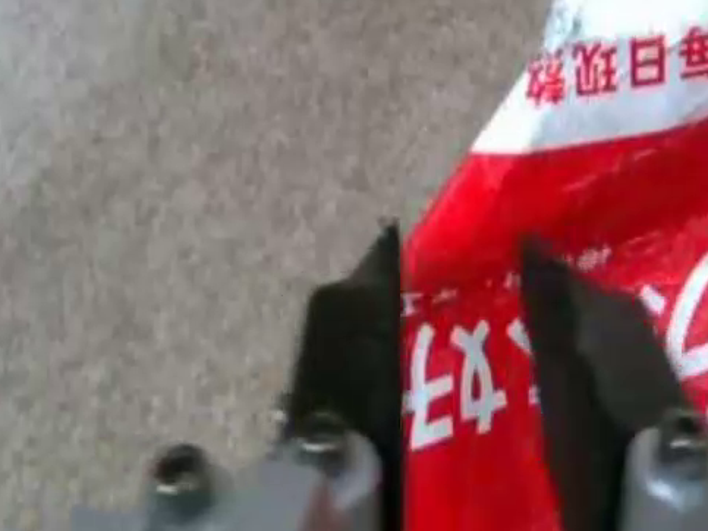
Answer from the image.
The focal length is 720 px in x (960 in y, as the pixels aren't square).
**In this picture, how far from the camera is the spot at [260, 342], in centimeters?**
20.2 centimeters

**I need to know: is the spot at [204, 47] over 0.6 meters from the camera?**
nope

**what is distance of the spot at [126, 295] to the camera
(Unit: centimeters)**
22.9 centimeters

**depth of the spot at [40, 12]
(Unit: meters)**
0.330 meters

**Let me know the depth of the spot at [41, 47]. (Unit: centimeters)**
31.5 centimeters

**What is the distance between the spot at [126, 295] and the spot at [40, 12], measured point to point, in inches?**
6.0 inches

